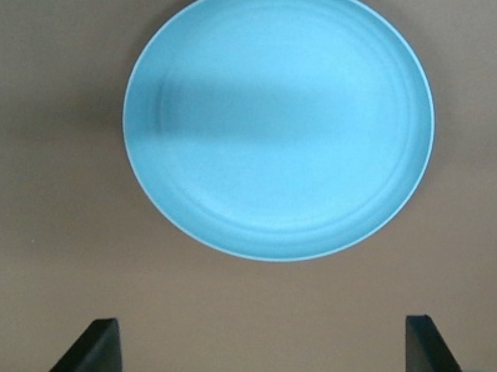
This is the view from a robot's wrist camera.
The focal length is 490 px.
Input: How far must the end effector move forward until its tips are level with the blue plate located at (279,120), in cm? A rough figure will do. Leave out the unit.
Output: 17
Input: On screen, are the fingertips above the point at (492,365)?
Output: yes
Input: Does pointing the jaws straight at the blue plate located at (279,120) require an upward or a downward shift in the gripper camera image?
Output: up
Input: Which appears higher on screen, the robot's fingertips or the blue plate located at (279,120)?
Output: the blue plate located at (279,120)
